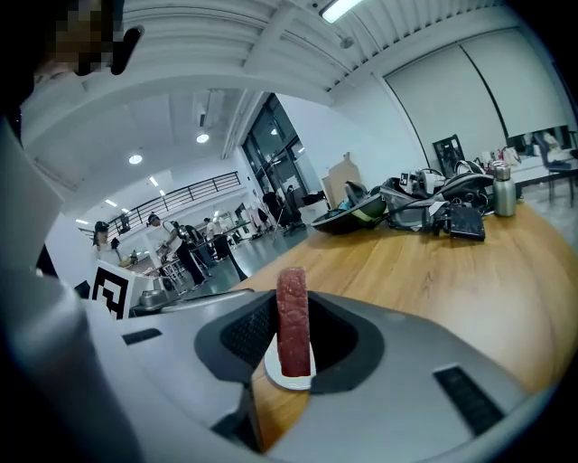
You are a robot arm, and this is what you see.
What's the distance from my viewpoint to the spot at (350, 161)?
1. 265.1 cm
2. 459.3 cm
1
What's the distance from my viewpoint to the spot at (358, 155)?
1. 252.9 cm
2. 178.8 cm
1
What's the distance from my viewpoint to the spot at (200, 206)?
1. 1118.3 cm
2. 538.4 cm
2
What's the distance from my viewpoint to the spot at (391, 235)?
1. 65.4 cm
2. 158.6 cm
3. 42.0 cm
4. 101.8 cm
3
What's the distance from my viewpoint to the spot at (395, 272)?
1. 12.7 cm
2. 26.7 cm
2
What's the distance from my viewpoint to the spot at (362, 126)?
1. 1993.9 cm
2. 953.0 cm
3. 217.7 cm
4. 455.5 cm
3
